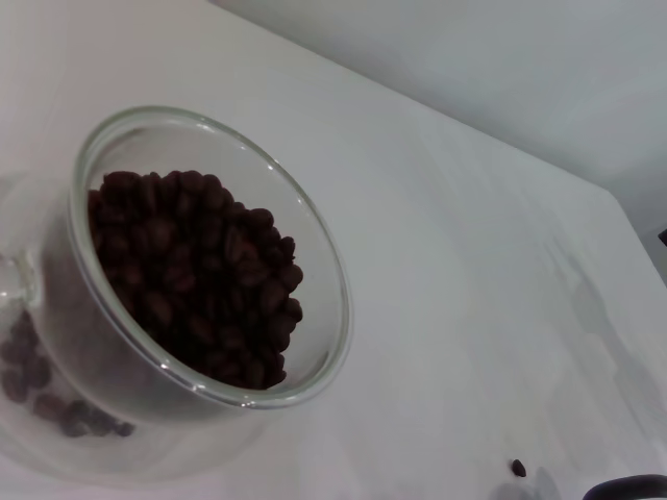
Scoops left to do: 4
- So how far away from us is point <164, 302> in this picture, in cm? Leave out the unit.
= 16
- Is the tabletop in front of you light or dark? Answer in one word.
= Light
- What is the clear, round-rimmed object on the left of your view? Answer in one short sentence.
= It is a clear glass cup with dark coffee beans in it.
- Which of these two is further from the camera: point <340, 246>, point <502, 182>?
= point <502, 182>
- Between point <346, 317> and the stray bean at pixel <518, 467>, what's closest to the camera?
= point <346, 317>
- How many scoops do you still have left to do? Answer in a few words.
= 4 scoops
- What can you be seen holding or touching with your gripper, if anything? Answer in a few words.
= Nothing that can be seen
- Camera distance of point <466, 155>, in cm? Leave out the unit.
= 55
